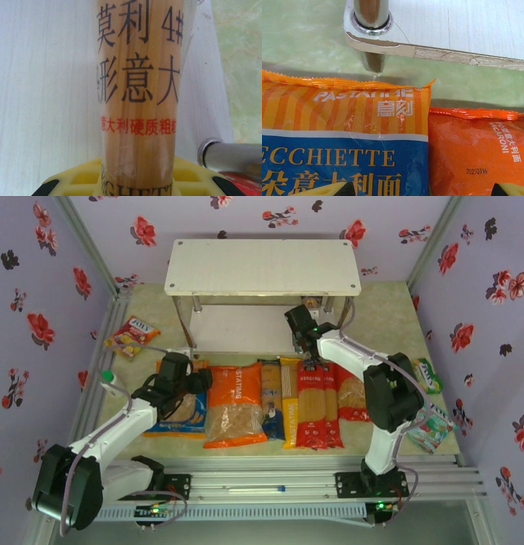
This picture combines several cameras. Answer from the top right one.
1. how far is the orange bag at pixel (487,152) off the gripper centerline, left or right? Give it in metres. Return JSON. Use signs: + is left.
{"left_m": -0.050}
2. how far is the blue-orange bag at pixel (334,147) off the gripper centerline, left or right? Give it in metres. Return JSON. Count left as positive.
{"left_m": 0.061}
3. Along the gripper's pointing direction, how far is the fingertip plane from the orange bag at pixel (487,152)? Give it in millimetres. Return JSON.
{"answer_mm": 57}
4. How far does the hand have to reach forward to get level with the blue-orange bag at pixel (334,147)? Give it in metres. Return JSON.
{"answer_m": 0.038}
